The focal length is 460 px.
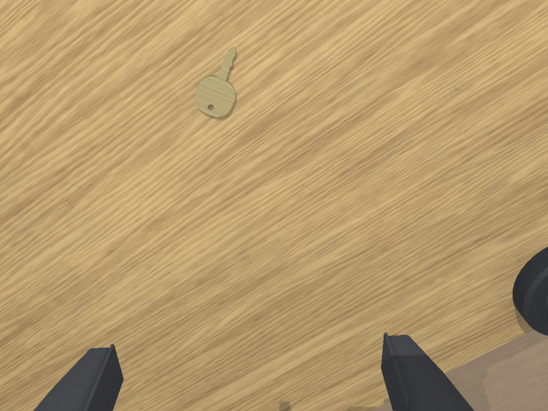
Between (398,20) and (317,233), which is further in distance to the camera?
(317,233)

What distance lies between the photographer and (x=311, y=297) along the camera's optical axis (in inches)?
14.93

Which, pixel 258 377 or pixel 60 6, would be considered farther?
pixel 258 377

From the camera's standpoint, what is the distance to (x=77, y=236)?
34.1cm

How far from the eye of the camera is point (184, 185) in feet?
1.071

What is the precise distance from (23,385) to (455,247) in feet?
1.282

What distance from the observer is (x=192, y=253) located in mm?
353

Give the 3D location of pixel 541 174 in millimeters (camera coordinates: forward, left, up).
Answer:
(338, -197, 23)

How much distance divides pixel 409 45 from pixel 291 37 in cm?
7.5

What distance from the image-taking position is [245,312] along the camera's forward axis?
38.3cm

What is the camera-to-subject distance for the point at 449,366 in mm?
425

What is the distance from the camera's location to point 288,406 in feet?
1.438

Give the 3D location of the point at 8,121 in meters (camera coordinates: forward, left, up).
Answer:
(0.298, 0.173, 0.055)

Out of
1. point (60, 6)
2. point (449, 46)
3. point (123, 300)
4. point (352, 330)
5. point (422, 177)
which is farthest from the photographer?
point (352, 330)

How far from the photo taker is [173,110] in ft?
0.988

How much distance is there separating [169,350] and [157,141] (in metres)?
0.191

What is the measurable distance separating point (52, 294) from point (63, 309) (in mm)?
16
